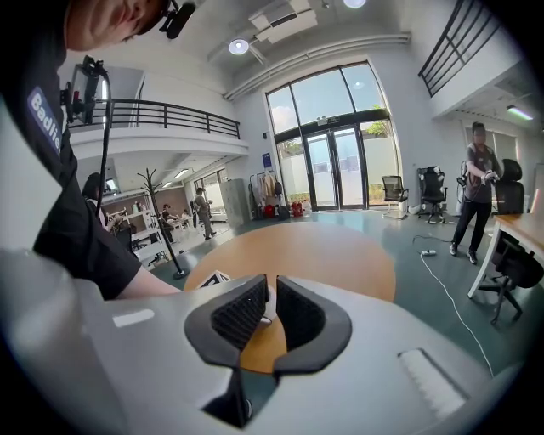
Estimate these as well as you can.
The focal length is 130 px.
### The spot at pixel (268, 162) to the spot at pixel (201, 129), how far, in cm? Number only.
214.3

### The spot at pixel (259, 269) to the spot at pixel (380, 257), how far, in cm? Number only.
52.2

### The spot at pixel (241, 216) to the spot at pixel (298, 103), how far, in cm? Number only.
405.7

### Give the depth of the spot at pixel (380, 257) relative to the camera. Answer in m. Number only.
0.424

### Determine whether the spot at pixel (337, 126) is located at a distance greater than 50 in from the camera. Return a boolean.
true

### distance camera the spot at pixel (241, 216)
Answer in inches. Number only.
172.5

